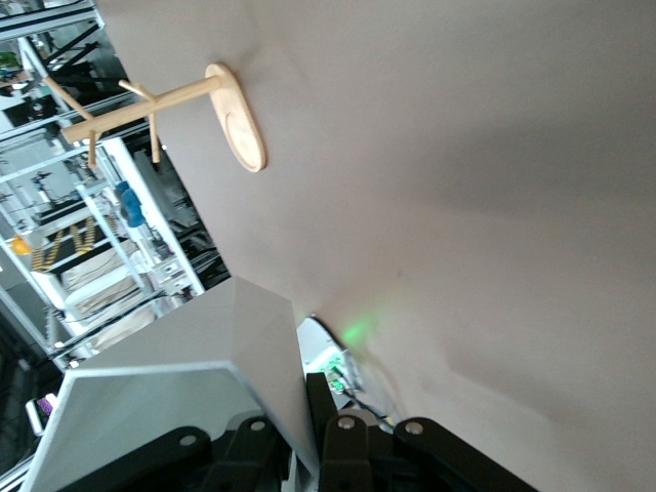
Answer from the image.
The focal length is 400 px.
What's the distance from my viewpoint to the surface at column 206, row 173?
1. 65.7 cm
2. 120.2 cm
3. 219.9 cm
2
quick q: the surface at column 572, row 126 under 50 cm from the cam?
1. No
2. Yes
2
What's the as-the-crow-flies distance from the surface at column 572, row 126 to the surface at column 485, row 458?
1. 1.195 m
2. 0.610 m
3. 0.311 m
3
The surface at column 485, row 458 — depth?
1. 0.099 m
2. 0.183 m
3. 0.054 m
1
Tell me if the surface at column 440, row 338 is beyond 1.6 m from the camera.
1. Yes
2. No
2
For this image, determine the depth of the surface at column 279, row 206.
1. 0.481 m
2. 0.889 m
2
